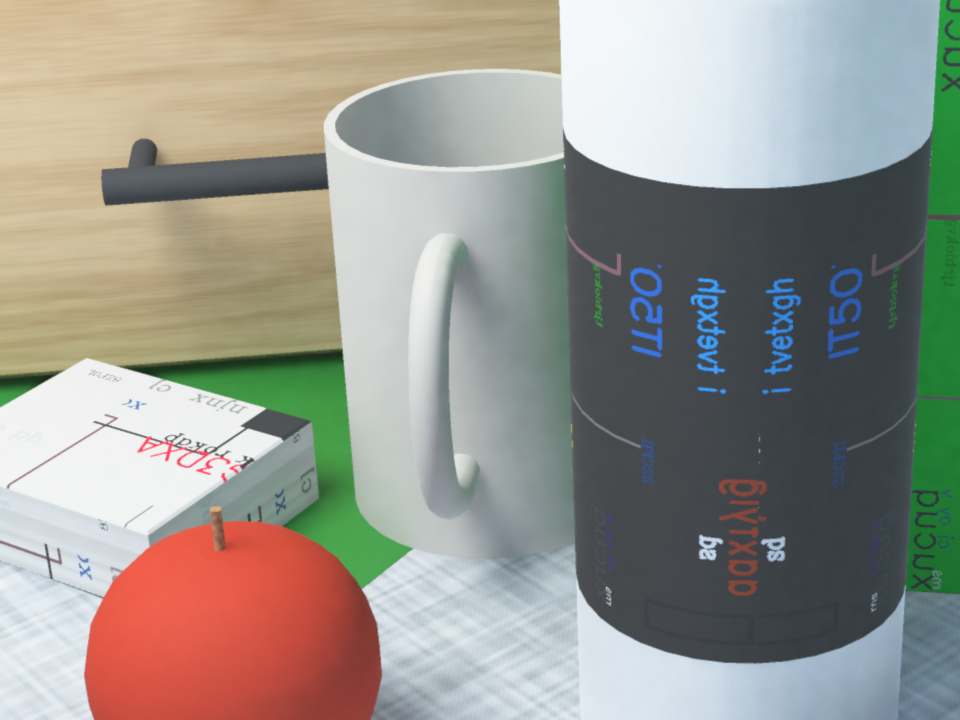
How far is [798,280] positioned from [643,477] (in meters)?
0.057

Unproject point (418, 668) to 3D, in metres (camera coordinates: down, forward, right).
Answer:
(0.078, 0.498, -0.016)

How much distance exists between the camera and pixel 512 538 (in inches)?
21.28

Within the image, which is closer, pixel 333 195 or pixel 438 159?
pixel 333 195

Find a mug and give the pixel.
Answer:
[494, 317]

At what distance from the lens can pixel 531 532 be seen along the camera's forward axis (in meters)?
0.541

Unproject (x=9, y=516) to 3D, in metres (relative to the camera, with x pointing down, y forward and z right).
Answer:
(0.043, 0.542, -0.129)

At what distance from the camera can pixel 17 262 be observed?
0.627 meters

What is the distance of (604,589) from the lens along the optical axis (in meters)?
0.439

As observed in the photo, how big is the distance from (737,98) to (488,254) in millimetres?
143

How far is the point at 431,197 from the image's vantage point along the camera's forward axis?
1.631ft

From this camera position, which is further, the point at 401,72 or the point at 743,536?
the point at 401,72

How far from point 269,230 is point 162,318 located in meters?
0.047

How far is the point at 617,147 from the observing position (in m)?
0.387

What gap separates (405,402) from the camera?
1.734ft

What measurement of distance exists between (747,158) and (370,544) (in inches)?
8.48

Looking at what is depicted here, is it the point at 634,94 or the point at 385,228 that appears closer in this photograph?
the point at 634,94

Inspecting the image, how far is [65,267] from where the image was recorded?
62.9 cm
